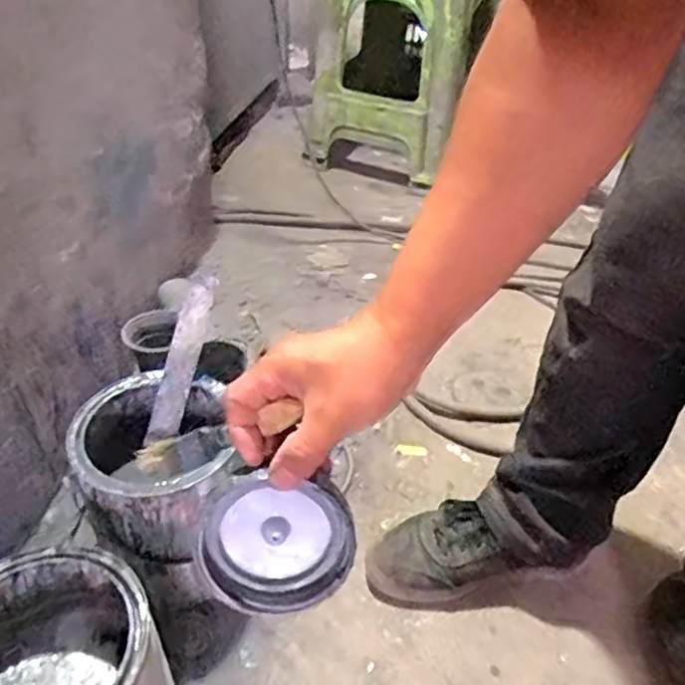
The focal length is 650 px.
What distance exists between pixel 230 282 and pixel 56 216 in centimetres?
52.3

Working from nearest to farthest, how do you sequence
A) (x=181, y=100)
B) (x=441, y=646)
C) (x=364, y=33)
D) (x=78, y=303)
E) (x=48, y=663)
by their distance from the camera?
(x=48, y=663) < (x=441, y=646) < (x=78, y=303) < (x=181, y=100) < (x=364, y=33)

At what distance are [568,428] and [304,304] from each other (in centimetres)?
69.8

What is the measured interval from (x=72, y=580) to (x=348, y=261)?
2.993 ft

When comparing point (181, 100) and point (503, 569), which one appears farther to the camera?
point (181, 100)

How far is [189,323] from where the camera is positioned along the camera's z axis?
0.687m

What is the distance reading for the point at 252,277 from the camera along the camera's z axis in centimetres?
126.3

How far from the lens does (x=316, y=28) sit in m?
2.187

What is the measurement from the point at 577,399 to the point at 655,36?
34.8 centimetres

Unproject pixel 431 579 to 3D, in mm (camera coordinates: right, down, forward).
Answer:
(97, 258, 702)

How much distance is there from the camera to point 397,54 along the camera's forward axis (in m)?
1.881

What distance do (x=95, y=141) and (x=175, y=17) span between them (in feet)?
1.379

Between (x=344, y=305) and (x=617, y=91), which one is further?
(x=344, y=305)

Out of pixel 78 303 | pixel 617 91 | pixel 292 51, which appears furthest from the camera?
pixel 292 51

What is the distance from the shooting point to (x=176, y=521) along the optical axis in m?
0.606

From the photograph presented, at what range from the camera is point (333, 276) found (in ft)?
4.089

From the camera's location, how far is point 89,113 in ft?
2.705

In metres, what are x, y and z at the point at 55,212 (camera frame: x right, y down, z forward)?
(-0.324, -0.147, 0.728)

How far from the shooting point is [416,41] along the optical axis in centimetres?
189.5

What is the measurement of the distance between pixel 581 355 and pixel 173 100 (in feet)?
2.666

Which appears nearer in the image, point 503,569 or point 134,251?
point 503,569

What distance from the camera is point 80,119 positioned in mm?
802

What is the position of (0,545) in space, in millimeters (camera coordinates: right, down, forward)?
(-371, 220, 700)
